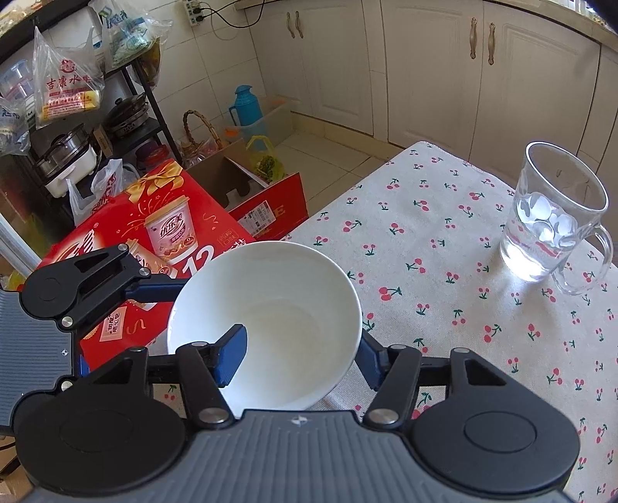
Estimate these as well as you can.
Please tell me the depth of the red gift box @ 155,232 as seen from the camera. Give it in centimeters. about 35.2 centimeters
